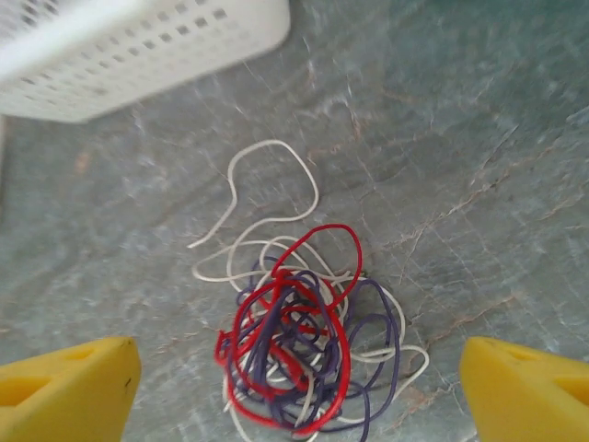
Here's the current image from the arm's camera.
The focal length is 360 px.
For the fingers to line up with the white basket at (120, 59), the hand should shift 9.7 cm left.
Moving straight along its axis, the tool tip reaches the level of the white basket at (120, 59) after 14.2 cm.
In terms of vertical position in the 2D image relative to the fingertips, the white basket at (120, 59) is further up.
